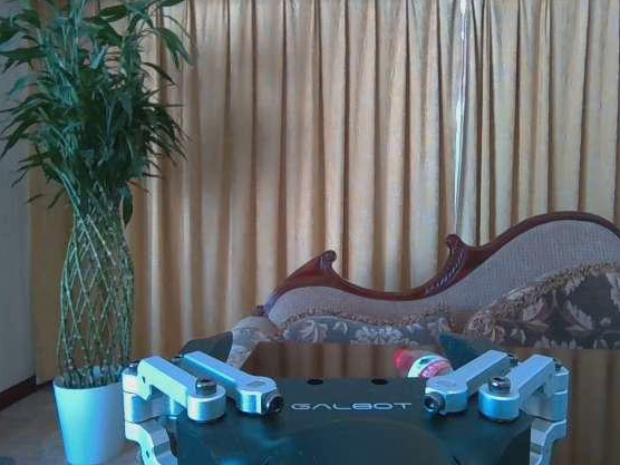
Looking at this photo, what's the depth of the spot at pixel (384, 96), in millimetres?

Roughly 2499mm.

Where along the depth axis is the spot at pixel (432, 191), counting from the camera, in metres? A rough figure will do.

Roughly 2.45m.

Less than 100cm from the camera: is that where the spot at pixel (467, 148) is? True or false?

False.

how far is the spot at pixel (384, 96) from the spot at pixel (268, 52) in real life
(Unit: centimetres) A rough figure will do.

Roughly 71cm.

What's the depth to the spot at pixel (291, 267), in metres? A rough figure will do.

Roughly 2.56m.

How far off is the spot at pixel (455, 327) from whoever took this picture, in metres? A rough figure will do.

Roughly 1.76m.

